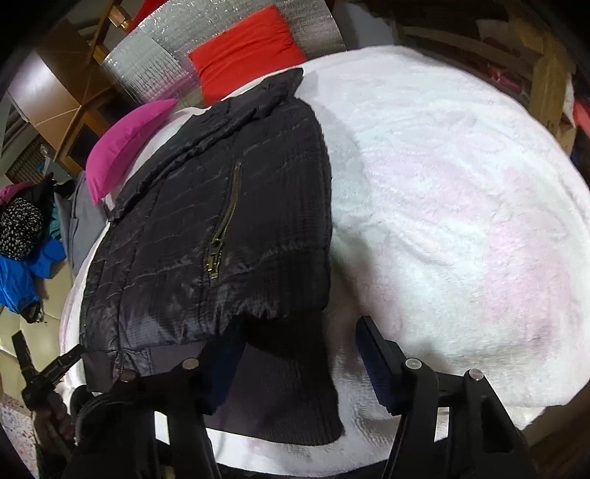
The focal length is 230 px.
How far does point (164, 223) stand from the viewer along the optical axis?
9.21 inches

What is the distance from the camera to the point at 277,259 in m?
0.13

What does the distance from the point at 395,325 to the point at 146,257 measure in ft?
0.81

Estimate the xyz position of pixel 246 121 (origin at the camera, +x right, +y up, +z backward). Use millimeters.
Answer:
(-73, 194, -271)

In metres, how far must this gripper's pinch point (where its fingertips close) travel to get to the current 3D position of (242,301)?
0.04

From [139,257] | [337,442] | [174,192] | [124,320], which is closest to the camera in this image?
[337,442]

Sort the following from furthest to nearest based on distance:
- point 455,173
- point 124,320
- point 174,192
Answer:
1. point 174,192
2. point 124,320
3. point 455,173

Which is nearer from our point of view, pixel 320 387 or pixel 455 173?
pixel 320 387

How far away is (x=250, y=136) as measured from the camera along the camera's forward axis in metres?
0.24

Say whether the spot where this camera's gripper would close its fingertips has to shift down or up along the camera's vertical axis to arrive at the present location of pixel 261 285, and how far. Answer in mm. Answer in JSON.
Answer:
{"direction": "up", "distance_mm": 22}

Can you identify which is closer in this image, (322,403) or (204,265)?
(322,403)

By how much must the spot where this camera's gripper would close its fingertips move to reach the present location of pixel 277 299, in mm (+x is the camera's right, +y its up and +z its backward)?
(-12, 16, 15)

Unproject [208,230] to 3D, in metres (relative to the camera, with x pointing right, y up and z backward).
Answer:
(-0.077, 0.024, -0.184)

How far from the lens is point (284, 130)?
0.707ft

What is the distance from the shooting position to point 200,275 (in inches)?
6.22

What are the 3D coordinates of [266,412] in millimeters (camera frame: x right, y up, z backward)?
(-19, -89, -109)

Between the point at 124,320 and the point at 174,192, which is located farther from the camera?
the point at 174,192

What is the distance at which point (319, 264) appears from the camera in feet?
0.40

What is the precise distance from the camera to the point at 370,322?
9.9cm

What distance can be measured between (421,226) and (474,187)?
0.06 metres

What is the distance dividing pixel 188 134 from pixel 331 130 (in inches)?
11.00

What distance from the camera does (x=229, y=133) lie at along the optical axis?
0.926 ft

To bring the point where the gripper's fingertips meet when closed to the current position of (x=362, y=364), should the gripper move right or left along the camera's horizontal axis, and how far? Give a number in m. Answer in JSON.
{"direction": "right", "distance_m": 0.034}

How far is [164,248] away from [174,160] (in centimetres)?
20.6

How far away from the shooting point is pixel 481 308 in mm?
96

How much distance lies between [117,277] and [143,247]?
0.249ft

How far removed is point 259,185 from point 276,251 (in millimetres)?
74
